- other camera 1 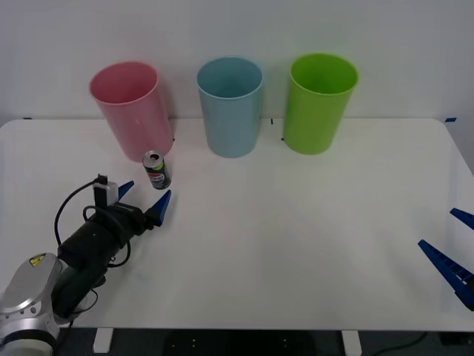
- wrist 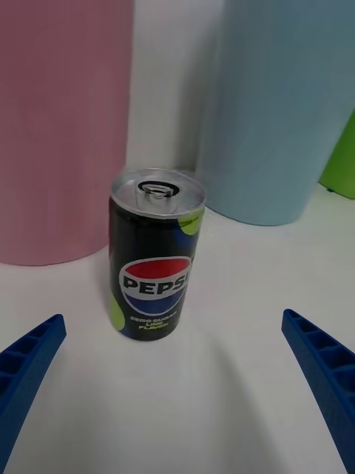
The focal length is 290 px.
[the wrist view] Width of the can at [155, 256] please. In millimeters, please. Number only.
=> 50
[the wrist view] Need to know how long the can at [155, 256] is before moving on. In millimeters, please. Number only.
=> 112
